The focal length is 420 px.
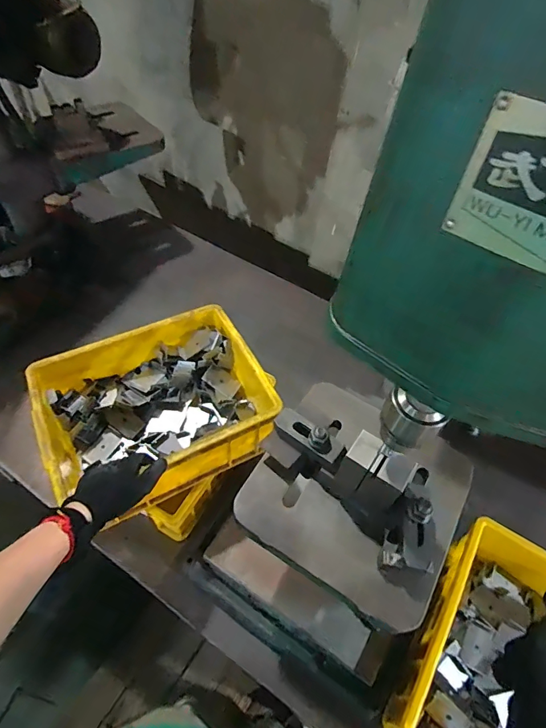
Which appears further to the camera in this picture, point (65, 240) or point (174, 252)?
point (174, 252)

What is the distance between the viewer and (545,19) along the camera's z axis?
0.413 ft

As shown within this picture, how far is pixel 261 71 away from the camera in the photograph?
1269 millimetres

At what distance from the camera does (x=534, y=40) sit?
0.423 ft

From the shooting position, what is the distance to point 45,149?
100.7cm

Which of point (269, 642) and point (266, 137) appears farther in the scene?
point (266, 137)

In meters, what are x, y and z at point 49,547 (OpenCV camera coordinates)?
(-0.230, 0.188, 0.435)

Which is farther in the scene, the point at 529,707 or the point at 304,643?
the point at 304,643

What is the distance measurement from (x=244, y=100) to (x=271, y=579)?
52.93 inches

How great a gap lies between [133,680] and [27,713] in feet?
0.89

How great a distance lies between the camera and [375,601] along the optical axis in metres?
0.47

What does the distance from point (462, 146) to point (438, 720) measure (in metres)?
0.71

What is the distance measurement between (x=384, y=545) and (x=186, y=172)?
1.50 metres

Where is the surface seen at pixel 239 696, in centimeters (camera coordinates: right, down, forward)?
(-8.8, 86.7, 110.3)

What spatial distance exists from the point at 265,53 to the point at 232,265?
2.045ft

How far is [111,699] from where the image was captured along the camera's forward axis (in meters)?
1.10

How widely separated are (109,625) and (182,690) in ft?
0.94

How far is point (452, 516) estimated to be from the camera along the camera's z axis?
53.2cm

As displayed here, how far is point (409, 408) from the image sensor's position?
386 millimetres

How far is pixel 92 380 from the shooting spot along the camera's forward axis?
0.72m

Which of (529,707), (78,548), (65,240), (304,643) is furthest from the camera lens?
(65,240)

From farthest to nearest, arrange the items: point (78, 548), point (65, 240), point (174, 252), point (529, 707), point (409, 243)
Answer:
point (174, 252) > point (65, 240) > point (78, 548) > point (529, 707) > point (409, 243)

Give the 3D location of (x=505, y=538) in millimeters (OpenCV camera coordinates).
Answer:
(386, 290, 703)
